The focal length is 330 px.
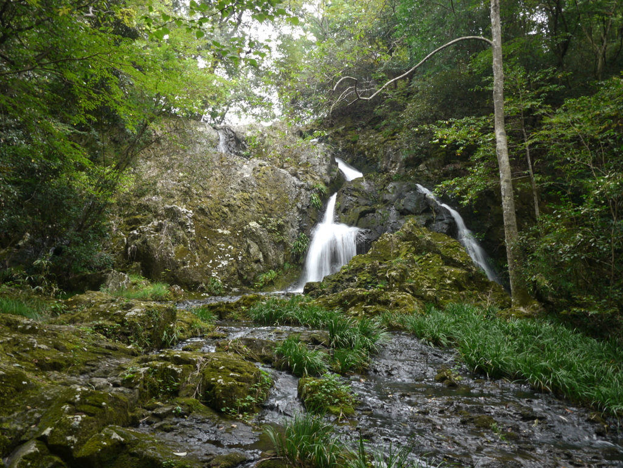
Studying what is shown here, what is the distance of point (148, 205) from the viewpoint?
13.9 m

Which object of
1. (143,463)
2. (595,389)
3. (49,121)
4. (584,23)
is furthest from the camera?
(584,23)

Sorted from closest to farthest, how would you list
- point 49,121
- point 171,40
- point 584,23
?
1. point 49,121
2. point 171,40
3. point 584,23

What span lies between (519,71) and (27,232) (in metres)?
15.6

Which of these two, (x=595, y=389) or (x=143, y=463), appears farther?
(x=595, y=389)

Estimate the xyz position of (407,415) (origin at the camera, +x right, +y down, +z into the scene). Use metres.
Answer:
(1.10, 2.06, 3.74)

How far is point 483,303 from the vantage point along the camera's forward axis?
8.62 m

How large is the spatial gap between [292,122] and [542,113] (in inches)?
311

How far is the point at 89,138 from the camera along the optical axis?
1250 cm

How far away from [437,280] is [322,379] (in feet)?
21.0

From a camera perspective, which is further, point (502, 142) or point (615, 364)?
point (502, 142)

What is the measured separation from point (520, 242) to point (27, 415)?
358 inches

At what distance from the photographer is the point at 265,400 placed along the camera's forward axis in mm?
3881

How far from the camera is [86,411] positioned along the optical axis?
241 cm

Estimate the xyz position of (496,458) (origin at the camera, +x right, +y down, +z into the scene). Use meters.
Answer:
(1.64, 2.00, 2.93)

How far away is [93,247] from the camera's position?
32.8ft

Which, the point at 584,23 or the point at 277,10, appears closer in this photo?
the point at 277,10

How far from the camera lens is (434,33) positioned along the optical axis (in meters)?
16.0

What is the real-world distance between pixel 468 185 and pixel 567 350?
6.56 metres

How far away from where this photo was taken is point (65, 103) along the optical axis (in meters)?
10.1

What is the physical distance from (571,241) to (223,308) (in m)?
8.01

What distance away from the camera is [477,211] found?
1449cm

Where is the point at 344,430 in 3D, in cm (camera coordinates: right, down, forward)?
(33, 196, 328)
